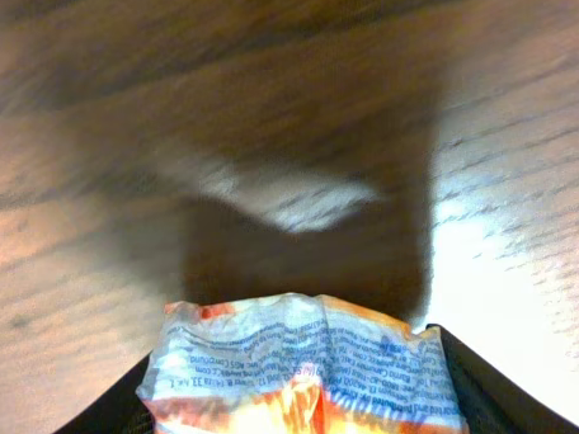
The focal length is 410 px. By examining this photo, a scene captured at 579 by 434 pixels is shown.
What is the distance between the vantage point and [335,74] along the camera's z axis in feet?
0.218

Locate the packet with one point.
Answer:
(300, 371)

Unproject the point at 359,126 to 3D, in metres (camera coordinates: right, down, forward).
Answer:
(0.012, -0.016, 0.071)

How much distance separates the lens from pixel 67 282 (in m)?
0.095

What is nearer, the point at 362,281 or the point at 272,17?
the point at 272,17

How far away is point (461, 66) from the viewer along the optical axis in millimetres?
65

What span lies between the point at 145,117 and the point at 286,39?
0.091 feet

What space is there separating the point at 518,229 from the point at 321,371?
0.162 ft

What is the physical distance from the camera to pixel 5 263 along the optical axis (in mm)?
92

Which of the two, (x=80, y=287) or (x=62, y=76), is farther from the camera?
(x=80, y=287)

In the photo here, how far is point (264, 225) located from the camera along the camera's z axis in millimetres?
84

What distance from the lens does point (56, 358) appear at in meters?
0.112

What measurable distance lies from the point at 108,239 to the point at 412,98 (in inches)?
2.62

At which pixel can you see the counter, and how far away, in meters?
(554, 130), 0.071 meters

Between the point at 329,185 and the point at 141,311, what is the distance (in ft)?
0.185

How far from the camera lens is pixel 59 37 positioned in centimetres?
6.4

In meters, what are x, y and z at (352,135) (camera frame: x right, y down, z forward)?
(0.011, -0.014, 0.072)

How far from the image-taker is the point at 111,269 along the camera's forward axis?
0.093 metres
